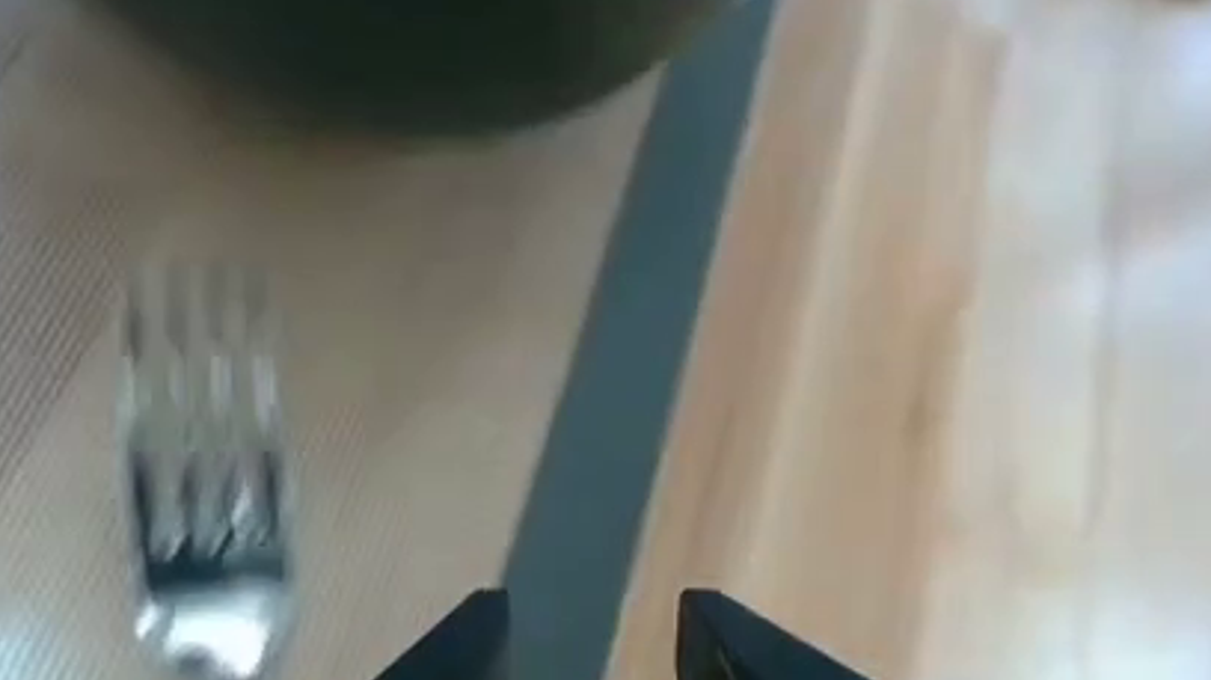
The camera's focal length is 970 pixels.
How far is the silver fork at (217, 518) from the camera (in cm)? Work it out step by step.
Actual size ~ 2.6 cm
Endpoints: (130, 525), (290, 514)
Size in pixels = sqrt((290 - 130)**2 + (525 - 514)**2) = 160 px
Distance from the camera = focal length * actual size / size in pixels = 970 * 2.6 / 160 = 15.8 cm
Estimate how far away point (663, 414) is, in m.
0.202
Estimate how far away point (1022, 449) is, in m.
0.234
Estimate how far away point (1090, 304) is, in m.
0.260
